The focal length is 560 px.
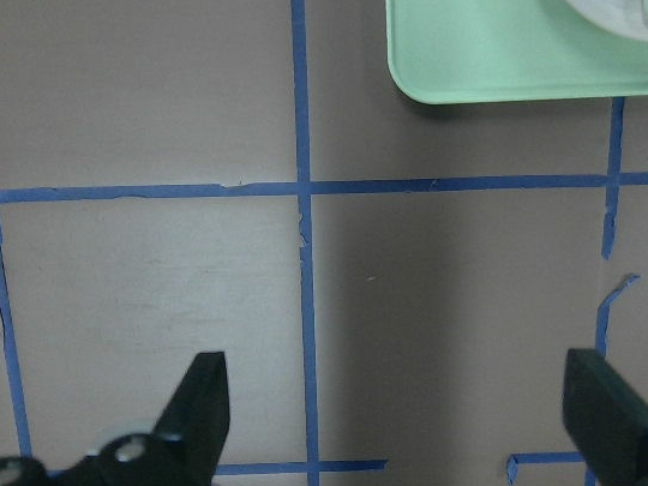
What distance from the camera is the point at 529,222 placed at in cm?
43.1

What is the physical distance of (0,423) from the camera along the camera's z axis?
1.563ft

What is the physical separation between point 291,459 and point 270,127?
27.5 cm

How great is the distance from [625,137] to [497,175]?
0.334 feet

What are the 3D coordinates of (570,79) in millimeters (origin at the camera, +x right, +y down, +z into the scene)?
(183, -121, 405)

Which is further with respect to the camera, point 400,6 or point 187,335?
point 187,335

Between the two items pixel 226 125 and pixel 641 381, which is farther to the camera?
pixel 641 381

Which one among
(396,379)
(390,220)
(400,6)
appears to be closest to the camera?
(400,6)

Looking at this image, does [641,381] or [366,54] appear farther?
[641,381]

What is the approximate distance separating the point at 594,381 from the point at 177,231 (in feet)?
1.185

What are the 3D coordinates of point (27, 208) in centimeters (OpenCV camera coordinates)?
(-22.5, -2.7, 43.7)

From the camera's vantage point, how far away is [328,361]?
0.460 meters

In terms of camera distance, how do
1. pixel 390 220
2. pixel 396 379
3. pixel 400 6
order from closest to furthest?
pixel 400 6 < pixel 390 220 < pixel 396 379

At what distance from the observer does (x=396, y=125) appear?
0.418 m

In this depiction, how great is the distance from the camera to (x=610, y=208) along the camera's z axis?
427 mm

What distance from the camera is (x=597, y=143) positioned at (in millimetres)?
416

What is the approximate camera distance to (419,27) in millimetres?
401

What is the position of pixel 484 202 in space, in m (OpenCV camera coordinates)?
(0.124, -0.032, 0.429)

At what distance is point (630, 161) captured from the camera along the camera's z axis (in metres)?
0.419

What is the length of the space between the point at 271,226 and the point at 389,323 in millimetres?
122

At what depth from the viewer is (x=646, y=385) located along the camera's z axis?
45.8 centimetres

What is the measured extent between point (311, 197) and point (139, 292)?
154 mm

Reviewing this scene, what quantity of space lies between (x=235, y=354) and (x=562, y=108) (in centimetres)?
31.8
